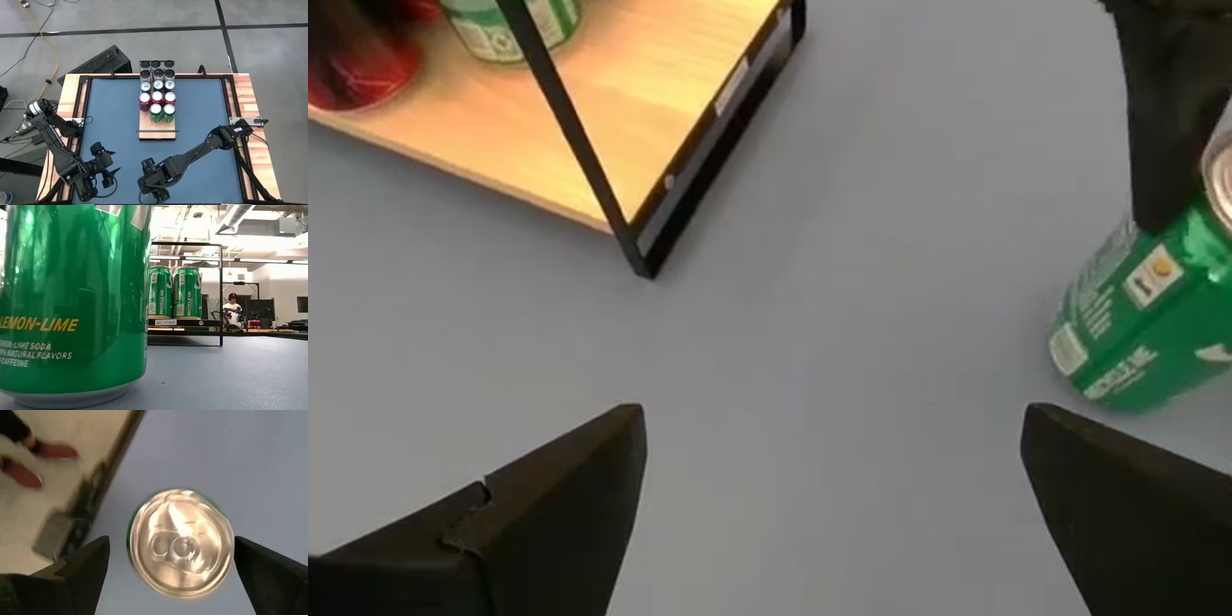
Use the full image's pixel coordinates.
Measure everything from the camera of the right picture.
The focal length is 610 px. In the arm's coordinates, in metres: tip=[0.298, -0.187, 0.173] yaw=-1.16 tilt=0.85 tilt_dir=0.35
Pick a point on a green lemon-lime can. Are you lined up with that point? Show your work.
Green lemon-lime can: at (1199, 282)
Spot straight below the gripper: (778, 560)
Error right in the picture ~ 0.123 m
Error up in the picture ~ 0.064 m
Picture right, in the arm's axes = (cos(yaw), sin(yaw)) = (cos(-1.16), sin(-1.16)) = (0.399, -0.917)
Picture up, in the arm's axes = (-sin(yaw), cos(yaw)) = (0.917, 0.399)
Move = error right * picture right + error up * picture up = 0.123 * (0.399, -0.917) + 0.064 * (0.917, 0.399) = (0.108, -0.087) m
Goal = tip + move = (0.298, -0.187) + (0.108, -0.087) = (0.406, -0.274) m
Distance to move = sqrt(0.108**2 + (-0.087)**2) = 0.139 m
Lined up (within 0.02 m)? 0.139 >= 0.02, so no
